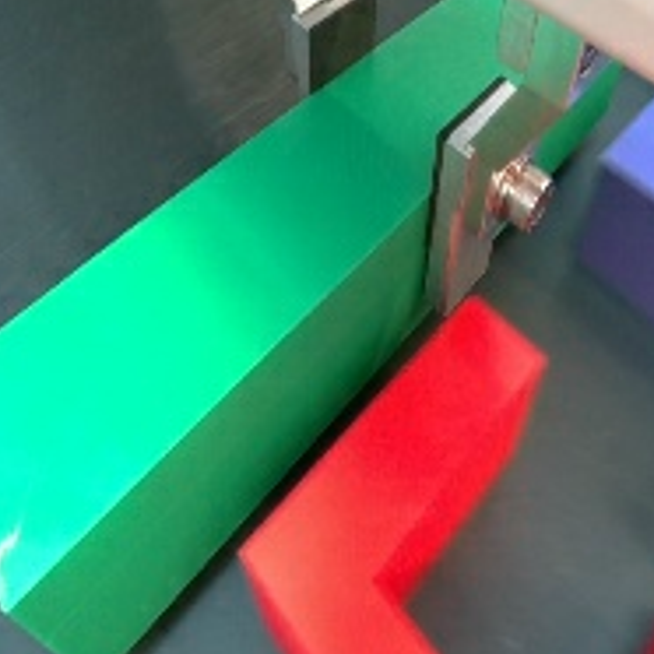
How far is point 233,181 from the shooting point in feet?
0.448

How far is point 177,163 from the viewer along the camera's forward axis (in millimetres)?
173

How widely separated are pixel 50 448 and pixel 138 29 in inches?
4.16

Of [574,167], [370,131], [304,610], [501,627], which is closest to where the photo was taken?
[304,610]

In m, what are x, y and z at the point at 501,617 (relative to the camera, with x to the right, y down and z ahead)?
(0.039, 0.048, 0.120)

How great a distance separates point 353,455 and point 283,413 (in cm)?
2.9

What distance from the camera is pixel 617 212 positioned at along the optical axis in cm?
15.1

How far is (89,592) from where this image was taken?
0.106m

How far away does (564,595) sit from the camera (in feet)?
0.398

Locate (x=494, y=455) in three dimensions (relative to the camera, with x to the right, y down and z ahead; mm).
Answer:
(38, 22, 123)

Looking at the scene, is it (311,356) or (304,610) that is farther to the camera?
(311,356)

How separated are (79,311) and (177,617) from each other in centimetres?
5.5

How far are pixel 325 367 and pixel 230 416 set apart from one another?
31 millimetres

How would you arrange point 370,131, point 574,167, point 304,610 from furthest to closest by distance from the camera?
point 574,167, point 370,131, point 304,610

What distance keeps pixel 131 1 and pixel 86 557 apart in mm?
125

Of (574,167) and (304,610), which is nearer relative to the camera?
(304,610)

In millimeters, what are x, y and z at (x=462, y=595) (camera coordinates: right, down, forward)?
(31, 46, 122)

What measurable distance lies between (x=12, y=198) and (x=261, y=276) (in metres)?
0.078

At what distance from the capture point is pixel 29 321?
0.118 m

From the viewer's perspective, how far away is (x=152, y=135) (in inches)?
6.67

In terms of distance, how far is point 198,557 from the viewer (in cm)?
13.2

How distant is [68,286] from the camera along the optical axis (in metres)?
0.122

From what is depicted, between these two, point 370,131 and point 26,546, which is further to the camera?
point 370,131
